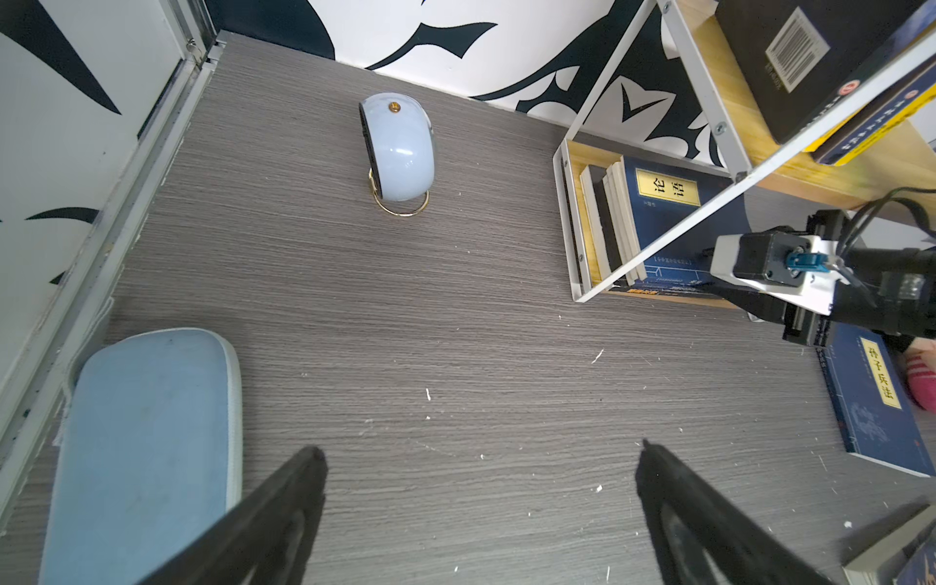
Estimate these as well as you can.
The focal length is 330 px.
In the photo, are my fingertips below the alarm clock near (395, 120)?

yes

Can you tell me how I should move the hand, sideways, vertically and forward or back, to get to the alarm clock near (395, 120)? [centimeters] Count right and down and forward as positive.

-6.7, -7.7, 23.6

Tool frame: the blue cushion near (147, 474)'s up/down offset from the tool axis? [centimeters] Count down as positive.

8.8

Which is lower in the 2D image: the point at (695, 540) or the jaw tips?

the point at (695, 540)

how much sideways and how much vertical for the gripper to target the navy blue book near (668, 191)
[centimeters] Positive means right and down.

20.5, -1.0

